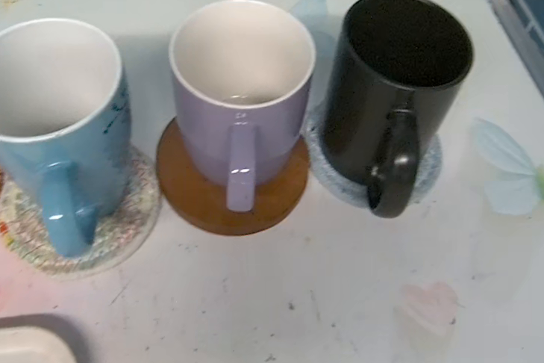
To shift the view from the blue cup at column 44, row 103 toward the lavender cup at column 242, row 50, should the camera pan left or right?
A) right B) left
A
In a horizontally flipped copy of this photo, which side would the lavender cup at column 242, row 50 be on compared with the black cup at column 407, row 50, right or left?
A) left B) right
B
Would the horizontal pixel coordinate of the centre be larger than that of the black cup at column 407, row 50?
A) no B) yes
A
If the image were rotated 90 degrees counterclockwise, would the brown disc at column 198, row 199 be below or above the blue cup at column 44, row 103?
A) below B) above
B
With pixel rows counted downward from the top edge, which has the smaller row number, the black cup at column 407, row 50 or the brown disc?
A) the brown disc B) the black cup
B
